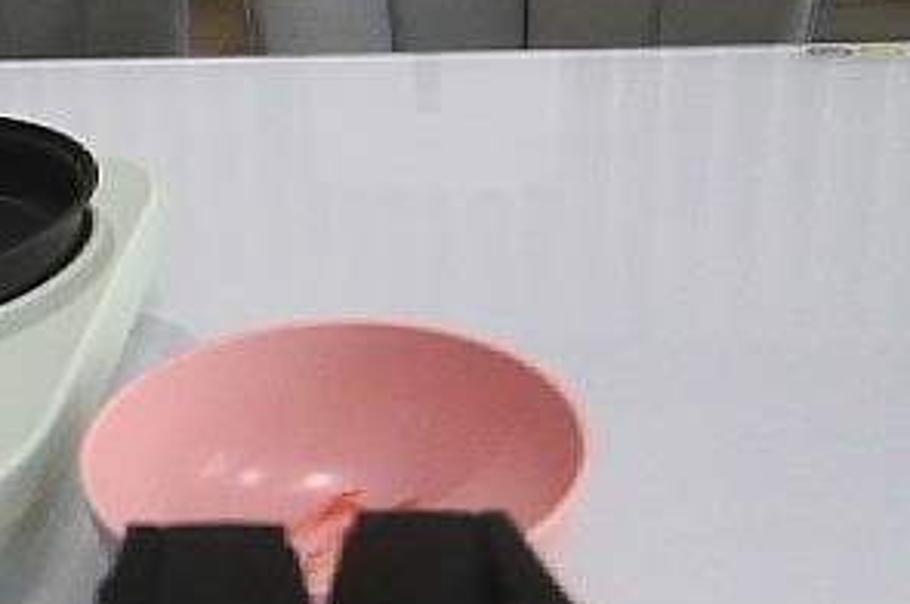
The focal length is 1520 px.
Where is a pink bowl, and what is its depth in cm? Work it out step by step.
Pixel: (276, 423)
Endpoints: (88, 497), (577, 410)
Span in pixels = √((577 - 88)² + (497 - 410)²) = 497 px
True span ≈ 13.3 cm
Depth = focal length × true span / span in pixels = 1520 × 13.3 / 497 = 40.7 cm
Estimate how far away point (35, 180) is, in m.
0.569
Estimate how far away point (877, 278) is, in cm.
60.3
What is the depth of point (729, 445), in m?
0.495
